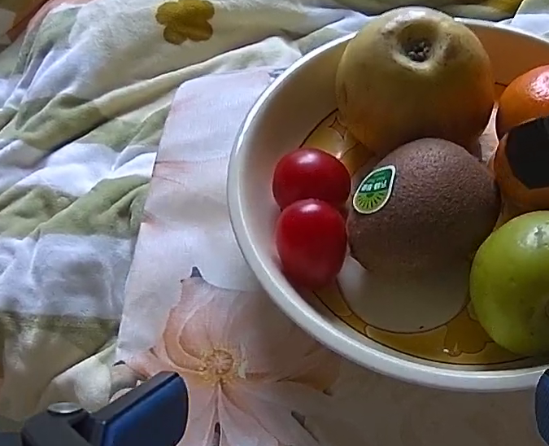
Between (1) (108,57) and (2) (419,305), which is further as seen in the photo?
(1) (108,57)

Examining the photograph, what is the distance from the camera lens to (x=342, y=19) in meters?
0.645

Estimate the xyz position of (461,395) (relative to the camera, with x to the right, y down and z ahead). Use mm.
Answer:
(69, 65, 212)

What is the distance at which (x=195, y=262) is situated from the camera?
0.860ft

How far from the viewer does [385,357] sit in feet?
0.628

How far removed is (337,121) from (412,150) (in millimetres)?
72

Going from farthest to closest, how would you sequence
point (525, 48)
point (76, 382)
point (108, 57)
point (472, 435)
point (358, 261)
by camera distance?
point (108, 57), point (76, 382), point (525, 48), point (358, 261), point (472, 435)

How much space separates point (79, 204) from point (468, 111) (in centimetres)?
38.7

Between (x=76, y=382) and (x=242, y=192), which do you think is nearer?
(x=242, y=192)

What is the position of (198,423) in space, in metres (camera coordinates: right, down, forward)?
(-0.030, 0.076, 0.222)

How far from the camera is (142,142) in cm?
58.9

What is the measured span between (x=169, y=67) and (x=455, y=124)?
1.473 feet

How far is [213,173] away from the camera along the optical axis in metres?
0.287

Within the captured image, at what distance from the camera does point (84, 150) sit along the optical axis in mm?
591

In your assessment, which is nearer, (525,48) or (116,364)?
(116,364)

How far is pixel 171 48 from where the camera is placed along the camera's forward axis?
630mm

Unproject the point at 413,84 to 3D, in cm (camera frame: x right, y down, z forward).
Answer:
(5.5, -5.6, 23.5)

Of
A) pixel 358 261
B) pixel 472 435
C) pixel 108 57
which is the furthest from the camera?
pixel 108 57

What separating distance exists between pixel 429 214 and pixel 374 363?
5.8cm

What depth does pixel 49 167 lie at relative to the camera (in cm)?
58.1

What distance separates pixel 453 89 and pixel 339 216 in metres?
0.071

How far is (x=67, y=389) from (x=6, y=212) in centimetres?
19.8

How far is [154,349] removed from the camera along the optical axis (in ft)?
0.787
